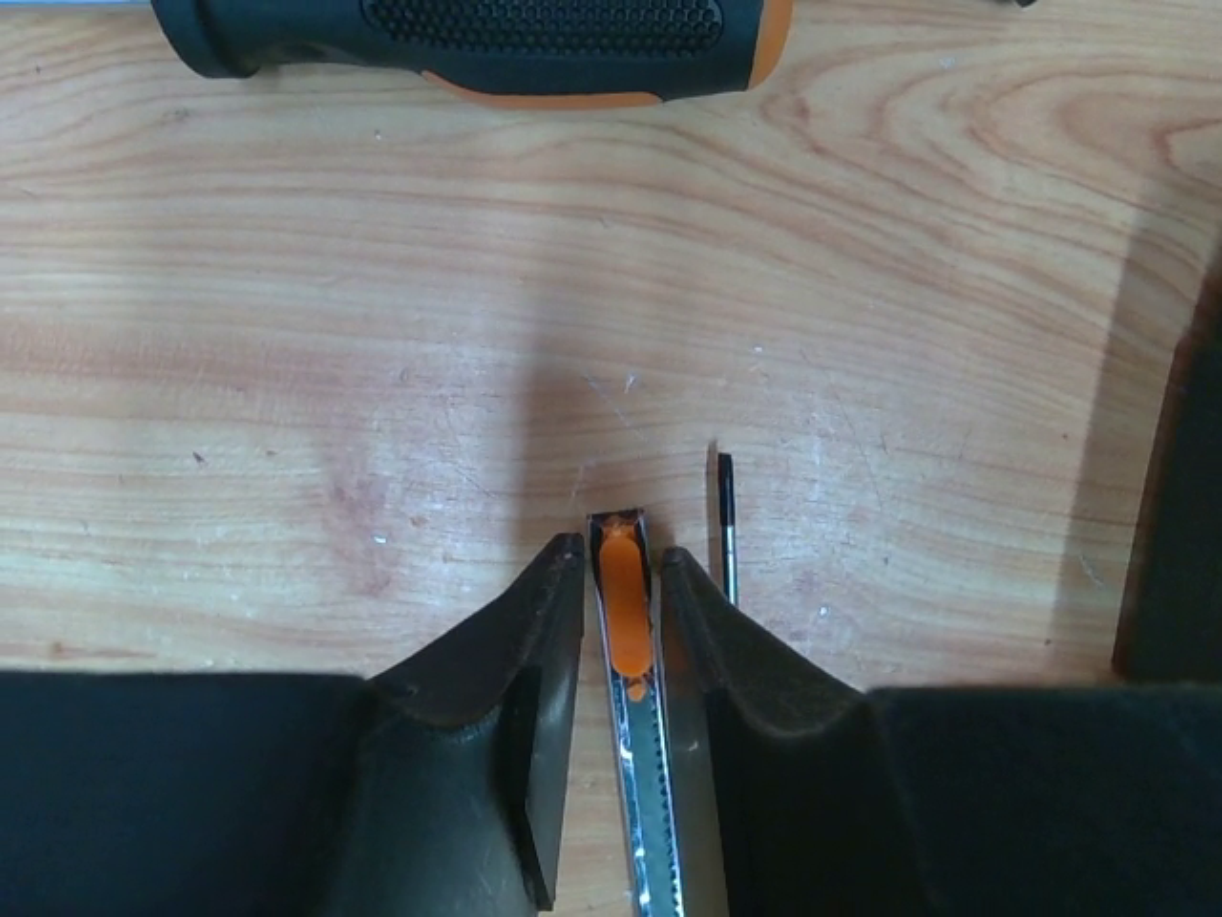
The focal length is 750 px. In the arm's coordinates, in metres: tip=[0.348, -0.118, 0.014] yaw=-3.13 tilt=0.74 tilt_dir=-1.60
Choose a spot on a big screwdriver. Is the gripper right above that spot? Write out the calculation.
Big screwdriver: at (506, 52)
Where the gripper would land: (619, 557)
Gap right in the picture ≈ -0.020 m
Gap up in the picture ≈ 0.084 m
Picture right, in the arm's axes = (cos(yaw), sin(yaw)) = (cos(-3.13), sin(-3.13)) = (-1.000, -0.012)
Picture up, in the arm's axes = (-sin(yaw), cos(yaw)) = (0.012, -1.000)
Move = gap right × picture right + gap up × picture up = -0.020 × (-1.000, -0.012) + 0.084 × (0.012, -1.000) = (0.021, -0.084) m
New position = tip + move = (0.348, -0.118) + (0.021, -0.084) = (0.369, -0.202) m
Distance to move = √(0.021² + (-0.084)²) = 0.087 m
Lined up (within 0.02 m)? 0.087 ≥ 0.02, so no
